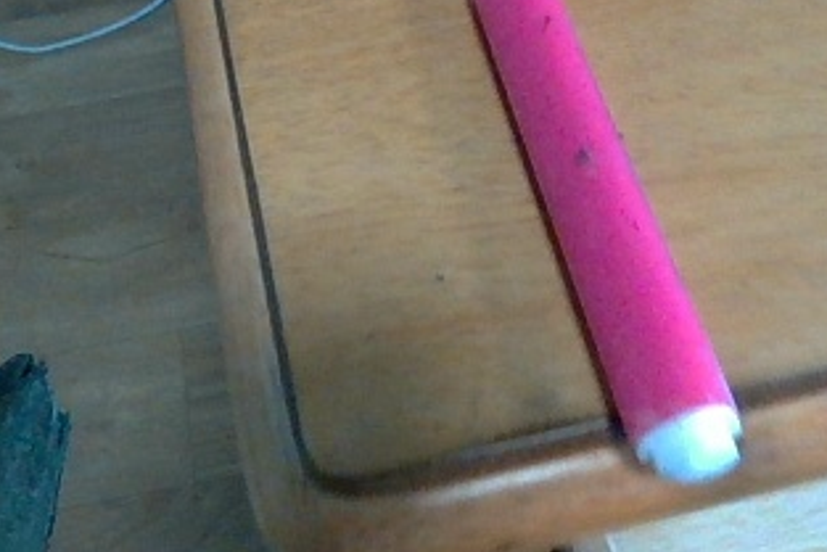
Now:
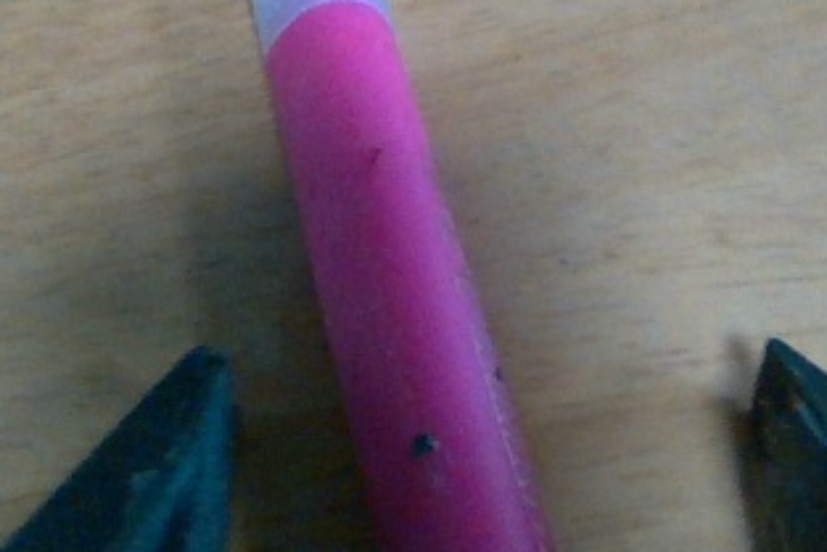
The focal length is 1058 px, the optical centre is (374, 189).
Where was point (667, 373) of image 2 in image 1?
[715, 156]
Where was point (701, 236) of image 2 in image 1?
[736, 86]
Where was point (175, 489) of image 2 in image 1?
on the gripper
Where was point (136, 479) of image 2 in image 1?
on the gripper
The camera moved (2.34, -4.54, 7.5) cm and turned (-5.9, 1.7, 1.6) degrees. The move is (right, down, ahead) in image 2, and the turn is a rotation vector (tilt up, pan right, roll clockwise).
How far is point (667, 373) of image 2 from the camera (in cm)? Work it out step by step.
In image 1: (715, 156)
Lens distortion: small
Corrected for the turn = (715, 156) rotated by (5.9, -1.7, -1.6) degrees = (681, 38)
Shift in y = 38 − 373 = -335 px
Pixels from centre = 38 − 189 = -151 px
Depth = (focal length × move down − pixels from centre × move ahead) / shift = (1058 × (-4.54) − (-151) × 7.5) / (-335) = (-4803.32 − (-1132.5)) / (-335) = -3670.82 / (-335) = 11.0 cm
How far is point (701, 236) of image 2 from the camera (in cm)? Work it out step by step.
In image 1: (736, 86)
Lens distortion: small
Corrected for the turn = (736, 86) rotated by (5.9, -1.7, -1.6) degrees = (702, -34)
Shift in y = -34 − 236 = -270 px
Pixels from centre = -34 − 189 = -223 px
Depth = (focal length × move down − pixels from centre × move ahead) / shift = (1058 × (-4.54) − (-223) × 7.5) / (-270) = (-4803.32 − (-1672.5)) / (-270) = -3130.82 / (-270) = 11.6 cm
